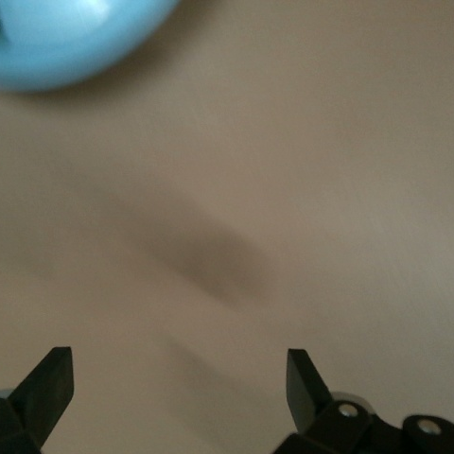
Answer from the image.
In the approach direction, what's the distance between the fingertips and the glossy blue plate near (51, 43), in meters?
about 0.038 meters
